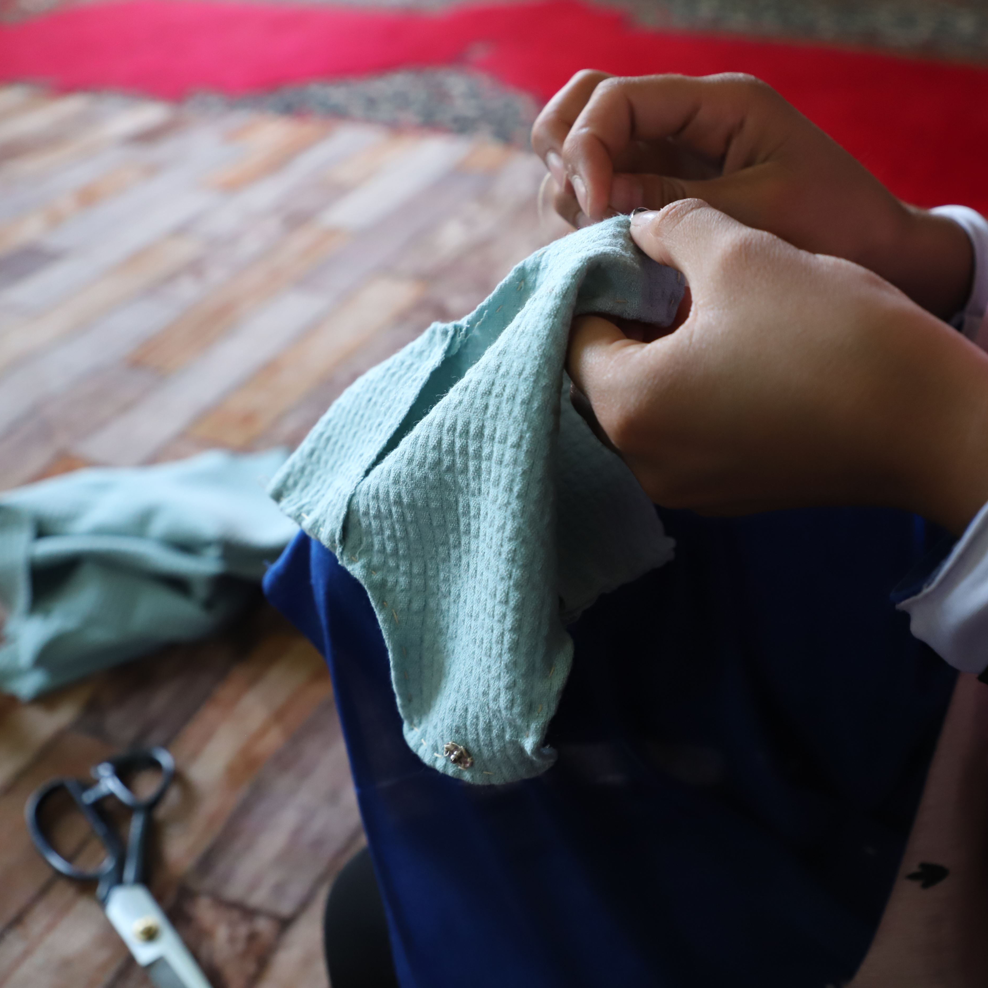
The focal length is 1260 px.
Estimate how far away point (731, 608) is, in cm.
44.3
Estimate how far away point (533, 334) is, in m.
0.377
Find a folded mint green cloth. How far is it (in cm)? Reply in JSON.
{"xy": [484, 505], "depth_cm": 37.8}
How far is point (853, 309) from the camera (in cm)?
35.0
